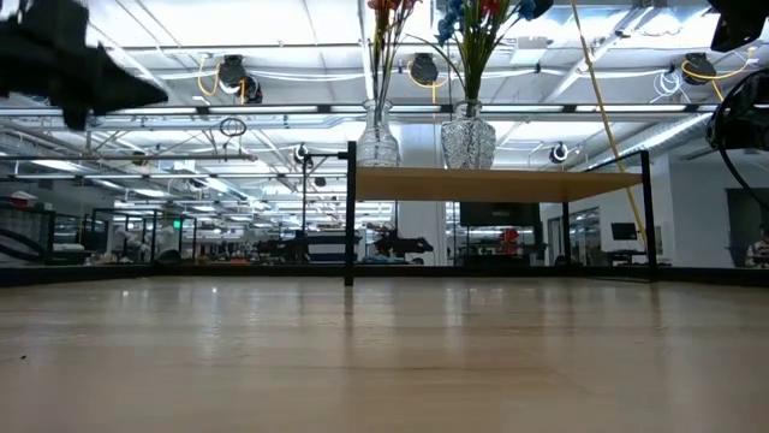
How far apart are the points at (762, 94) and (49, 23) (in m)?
0.792
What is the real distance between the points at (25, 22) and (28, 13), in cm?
1.2
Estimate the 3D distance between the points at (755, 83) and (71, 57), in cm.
77.5
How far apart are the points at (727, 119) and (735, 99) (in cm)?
2.9
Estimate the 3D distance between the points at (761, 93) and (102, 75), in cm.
79.0
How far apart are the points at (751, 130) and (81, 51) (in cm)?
78.8
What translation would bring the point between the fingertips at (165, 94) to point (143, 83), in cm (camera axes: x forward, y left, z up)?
-2.3, 1.1, 0.5
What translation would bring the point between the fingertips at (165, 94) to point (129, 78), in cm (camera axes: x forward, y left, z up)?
-3.3, 2.0, 0.6
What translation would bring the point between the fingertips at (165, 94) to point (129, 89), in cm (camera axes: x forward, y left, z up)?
-3.5, 1.9, -0.6
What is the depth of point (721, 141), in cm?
58.8
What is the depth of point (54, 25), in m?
0.324
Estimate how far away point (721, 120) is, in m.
0.571
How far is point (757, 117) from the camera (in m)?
0.541
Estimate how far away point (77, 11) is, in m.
0.335
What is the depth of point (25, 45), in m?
0.363
